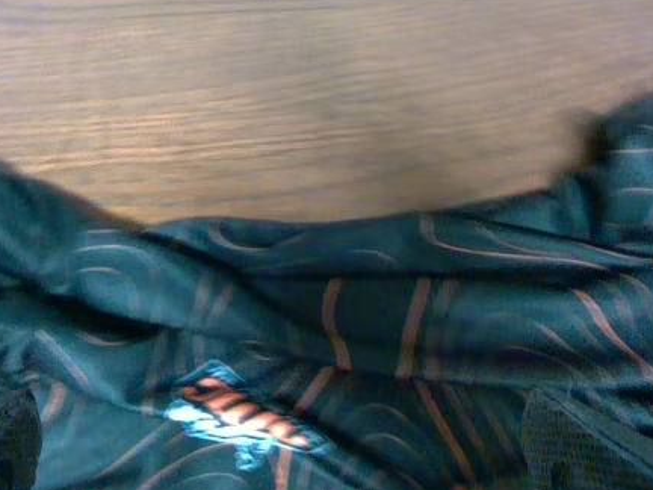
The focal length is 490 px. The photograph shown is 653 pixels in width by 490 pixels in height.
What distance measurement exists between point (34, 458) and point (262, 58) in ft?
0.93

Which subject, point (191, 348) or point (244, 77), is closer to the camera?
point (191, 348)

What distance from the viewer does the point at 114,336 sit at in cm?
23.8

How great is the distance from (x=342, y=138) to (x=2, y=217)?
0.659ft

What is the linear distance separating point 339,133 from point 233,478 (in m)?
0.20

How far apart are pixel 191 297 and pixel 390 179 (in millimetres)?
132

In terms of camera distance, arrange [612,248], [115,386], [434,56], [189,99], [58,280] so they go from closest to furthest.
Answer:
1. [115,386]
2. [58,280]
3. [612,248]
4. [189,99]
5. [434,56]

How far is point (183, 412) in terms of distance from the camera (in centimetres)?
22.8

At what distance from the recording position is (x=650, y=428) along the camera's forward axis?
0.24m

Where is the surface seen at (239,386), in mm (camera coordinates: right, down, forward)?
(-43, 69, 236)

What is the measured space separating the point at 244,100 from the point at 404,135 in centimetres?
10.2

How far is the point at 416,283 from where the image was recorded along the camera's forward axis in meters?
0.26

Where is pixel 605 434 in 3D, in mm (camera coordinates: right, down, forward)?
(41, 28, 77)

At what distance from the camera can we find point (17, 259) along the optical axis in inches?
9.93

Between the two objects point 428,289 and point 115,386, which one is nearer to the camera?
point 115,386

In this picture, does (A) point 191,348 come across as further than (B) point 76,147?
No

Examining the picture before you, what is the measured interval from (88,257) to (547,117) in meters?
0.28

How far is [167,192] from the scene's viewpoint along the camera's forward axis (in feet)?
0.91

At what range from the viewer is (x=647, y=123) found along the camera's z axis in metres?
0.31

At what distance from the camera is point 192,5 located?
0.34 metres

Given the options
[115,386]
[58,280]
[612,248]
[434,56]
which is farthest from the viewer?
[434,56]

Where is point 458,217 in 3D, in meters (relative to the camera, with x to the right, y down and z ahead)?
(0.071, -0.015, 0.277)

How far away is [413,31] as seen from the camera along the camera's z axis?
33.7cm
